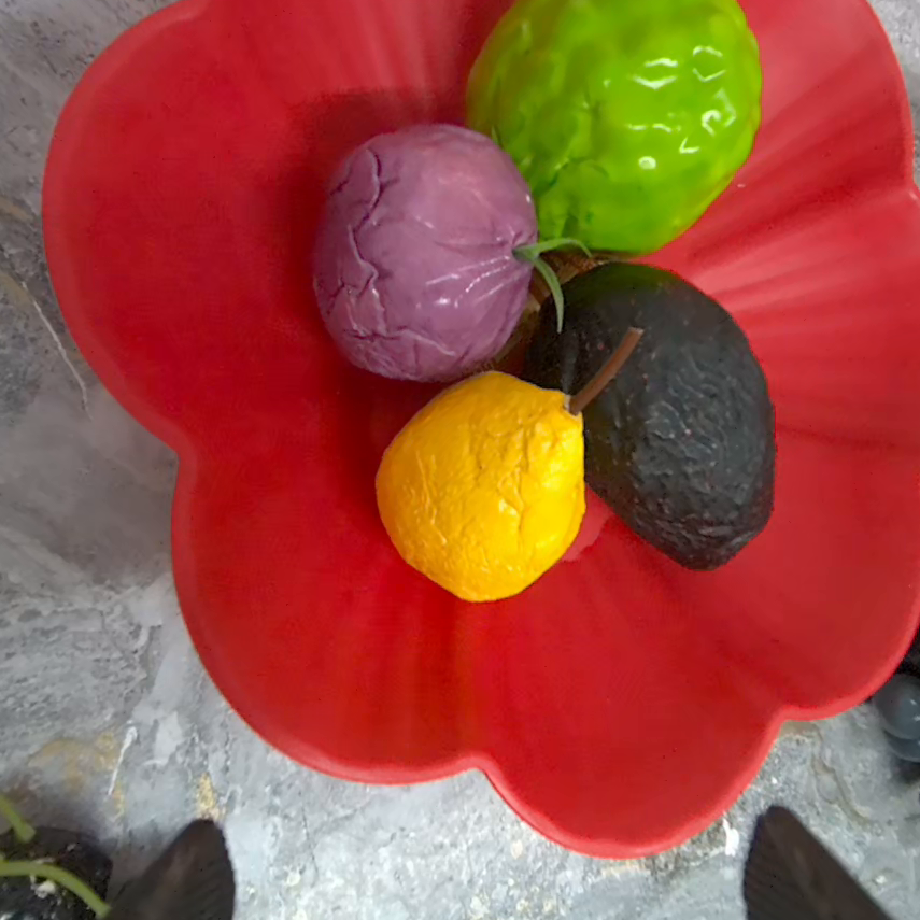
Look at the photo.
[request] In a left-to-right scan of the image, is the dark avocado met after or before the midpoint?
[reply] after
[request] Scanning the photo from top to bottom, do you reach the purple round fruit near (425,250) before the dark avocado?
[reply] yes
[request] If the image were flipped vertically, which would be further left, the purple round fruit near (425,250) or the dark avocado?
[reply] the purple round fruit
